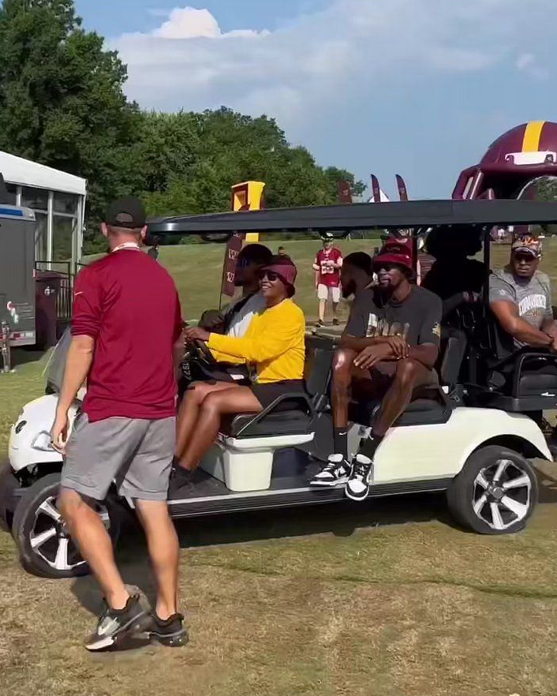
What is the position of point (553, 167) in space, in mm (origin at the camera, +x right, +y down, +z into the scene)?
(9981, -6538, 33548)

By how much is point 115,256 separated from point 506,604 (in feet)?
8.29

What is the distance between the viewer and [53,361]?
5.22 metres

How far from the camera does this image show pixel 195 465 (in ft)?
16.0

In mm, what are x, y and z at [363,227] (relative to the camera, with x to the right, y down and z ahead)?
(474, -672, 5130)

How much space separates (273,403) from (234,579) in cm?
96

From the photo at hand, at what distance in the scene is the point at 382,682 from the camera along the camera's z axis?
11.9ft

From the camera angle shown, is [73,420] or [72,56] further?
[72,56]

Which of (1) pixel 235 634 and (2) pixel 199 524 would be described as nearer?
(1) pixel 235 634

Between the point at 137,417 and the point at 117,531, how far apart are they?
116 centimetres

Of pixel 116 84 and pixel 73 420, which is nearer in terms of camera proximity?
pixel 73 420

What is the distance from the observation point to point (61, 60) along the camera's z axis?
60.0 meters

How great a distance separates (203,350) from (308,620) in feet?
6.10

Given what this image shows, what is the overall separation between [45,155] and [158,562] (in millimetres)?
58358

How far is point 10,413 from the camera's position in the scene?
926 centimetres

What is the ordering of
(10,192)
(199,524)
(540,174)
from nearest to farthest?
(199,524)
(10,192)
(540,174)

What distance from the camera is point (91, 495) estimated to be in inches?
146

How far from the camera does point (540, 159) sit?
111ft

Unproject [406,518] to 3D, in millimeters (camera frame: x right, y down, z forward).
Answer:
(831, 1104, 5890)

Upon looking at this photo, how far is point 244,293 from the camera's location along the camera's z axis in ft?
19.5

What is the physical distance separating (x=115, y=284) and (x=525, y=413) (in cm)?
316

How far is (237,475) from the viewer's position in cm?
490

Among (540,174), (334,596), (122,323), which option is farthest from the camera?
(540,174)
